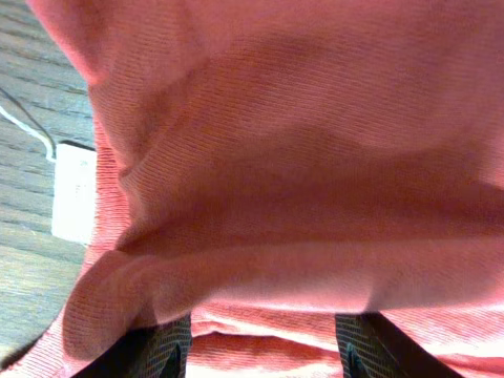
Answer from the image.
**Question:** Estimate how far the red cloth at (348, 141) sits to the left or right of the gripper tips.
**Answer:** Should be 0.022 m right.

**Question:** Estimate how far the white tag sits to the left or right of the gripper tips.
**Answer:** Should be 0.051 m left.

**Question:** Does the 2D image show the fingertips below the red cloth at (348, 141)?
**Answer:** Yes.

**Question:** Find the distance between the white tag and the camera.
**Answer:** About 0.094 m.

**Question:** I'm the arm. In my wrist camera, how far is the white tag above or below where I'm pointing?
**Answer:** That's 0.029 m up, gripper frame.

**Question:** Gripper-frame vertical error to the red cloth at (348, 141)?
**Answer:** Shift 0.046 m up.

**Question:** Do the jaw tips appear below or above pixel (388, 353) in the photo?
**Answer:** In the photo, the jaw tips are above pixel (388, 353).

